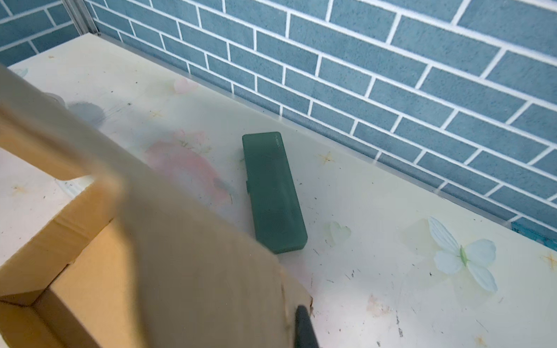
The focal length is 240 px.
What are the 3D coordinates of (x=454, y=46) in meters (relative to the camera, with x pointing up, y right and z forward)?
(0.149, 0.220, 0.294)

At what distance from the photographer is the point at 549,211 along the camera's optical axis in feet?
1.18

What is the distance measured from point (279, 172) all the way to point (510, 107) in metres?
0.32

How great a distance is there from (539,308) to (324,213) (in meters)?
0.32

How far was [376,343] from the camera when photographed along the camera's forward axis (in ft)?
0.90

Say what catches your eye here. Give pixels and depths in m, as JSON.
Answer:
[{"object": "dark green flat block", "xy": [274, 196], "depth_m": 0.351}]

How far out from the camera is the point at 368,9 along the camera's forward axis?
318mm

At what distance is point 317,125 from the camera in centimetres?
49.2

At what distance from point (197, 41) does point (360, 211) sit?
45.4 centimetres

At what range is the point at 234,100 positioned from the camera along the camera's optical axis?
1.673 ft

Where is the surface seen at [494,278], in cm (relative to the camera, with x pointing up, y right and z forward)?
(-14.2, 31.4, 32.7)

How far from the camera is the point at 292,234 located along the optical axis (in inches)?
12.51

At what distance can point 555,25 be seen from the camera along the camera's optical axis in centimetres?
24.0

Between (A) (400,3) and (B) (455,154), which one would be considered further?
(B) (455,154)

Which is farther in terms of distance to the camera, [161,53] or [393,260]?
[161,53]

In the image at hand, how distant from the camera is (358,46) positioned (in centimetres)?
35.3

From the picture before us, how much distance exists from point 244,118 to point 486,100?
384 mm
